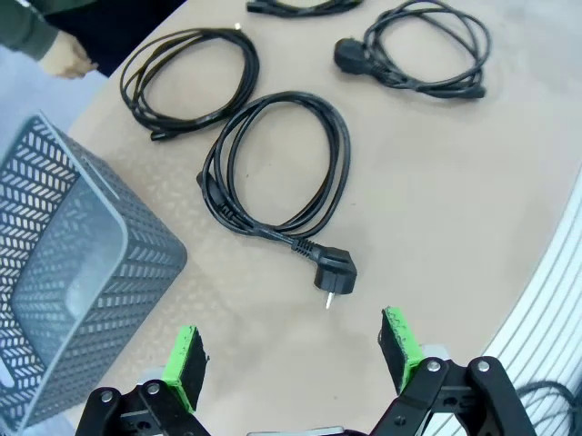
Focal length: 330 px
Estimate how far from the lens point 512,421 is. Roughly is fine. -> 6 centimetres.
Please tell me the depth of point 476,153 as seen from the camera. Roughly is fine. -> 32 centimetres.
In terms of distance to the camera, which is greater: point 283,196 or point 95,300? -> Point 283,196.
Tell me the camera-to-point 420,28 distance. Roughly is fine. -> 35 centimetres.
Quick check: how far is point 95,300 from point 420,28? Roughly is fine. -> 46 centimetres.
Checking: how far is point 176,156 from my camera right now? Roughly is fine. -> 36 centimetres.
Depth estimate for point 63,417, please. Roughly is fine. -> 33 centimetres.
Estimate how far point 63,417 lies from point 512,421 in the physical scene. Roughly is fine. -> 52 centimetres.
